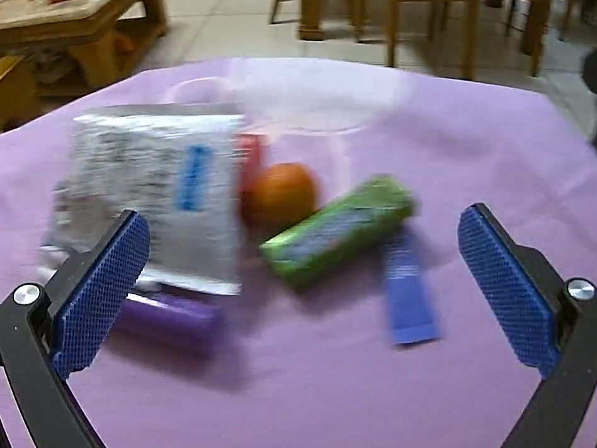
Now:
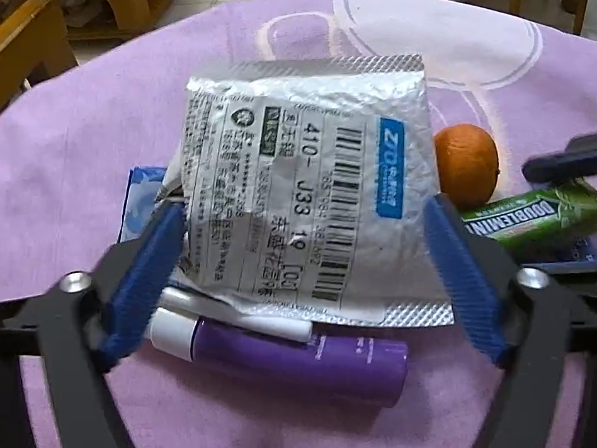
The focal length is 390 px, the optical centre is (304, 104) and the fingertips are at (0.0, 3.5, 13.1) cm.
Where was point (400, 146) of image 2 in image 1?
[202, 163]
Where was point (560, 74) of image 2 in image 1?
[418, 115]
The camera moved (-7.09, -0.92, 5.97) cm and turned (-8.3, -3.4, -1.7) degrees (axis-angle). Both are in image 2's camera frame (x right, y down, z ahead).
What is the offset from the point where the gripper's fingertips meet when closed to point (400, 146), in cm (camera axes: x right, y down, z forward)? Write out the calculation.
Match in image 1: (202, 163)
Lens distortion: small
With the camera's turn undone = (202, 163) rotated by (8.3, 3.4, 1.7) degrees = (227, 103)
Parallax in x = 227 - 400 = -173 px
Pixels from centre = 227 - 304 = -77 px
Depth = (focal length × move right - pixels from centre × move ahead) / parallax = (390 × (-7.09) - (-77) × 5.97) / (-173) = (-2765.1 - (-459.69)) / (-173) = -2305.41 / (-173) = 13.3 cm
Right of the camera = (x - centre x) × depth / focal length = (400 - 304) × 13.3 / 390 = 3.3 cm
Down from the camera = (y - centre y) × depth / focal length = (146 - 104) × 13.3 / 390 = 1.4 cm
From the fingertips = (right, down, depth) - fingertips = (3.3, 1.4, 13.3) - (0.0, 3.5, 13.1) = (3.3, -2.1, 0.2) cm
Between the fingers? no
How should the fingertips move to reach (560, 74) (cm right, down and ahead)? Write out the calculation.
Match in image 1: (418, 115)
Lens distortion: too large to triangulate
Depth by eye ≈ 22.8 cm
Right of the camera ≈ 17.8 cm
Down from the camera ≈ -2.1 cm
From the fingertips = (right, down, depth) - fingertips = (17.8, -2.1, 22.8) - (0.0, 3.5, 13.1) = (17.8, -5.6, 9.7) cm
Between the fingers? no
